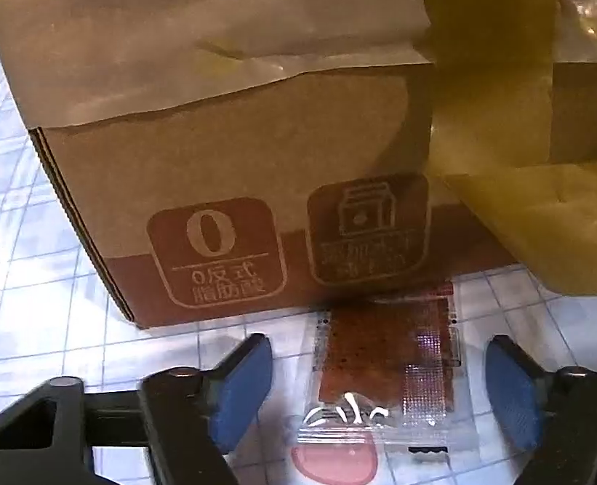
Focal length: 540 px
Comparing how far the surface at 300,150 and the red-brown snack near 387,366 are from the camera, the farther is the red-brown snack near 387,366.
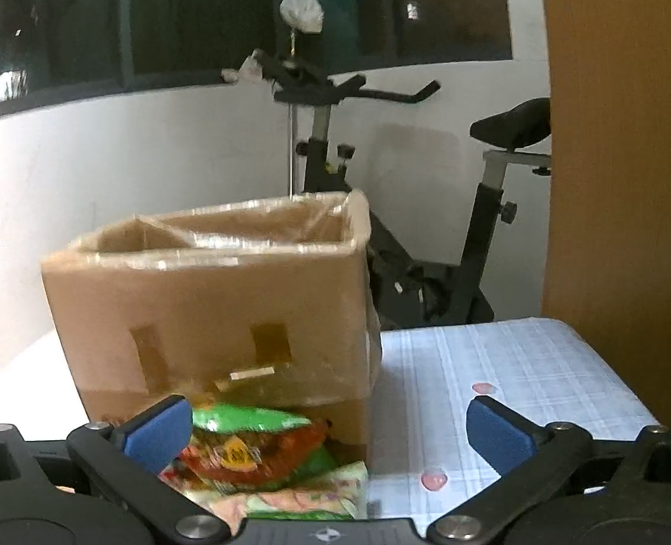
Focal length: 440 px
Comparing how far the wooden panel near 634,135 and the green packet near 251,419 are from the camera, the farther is the wooden panel.
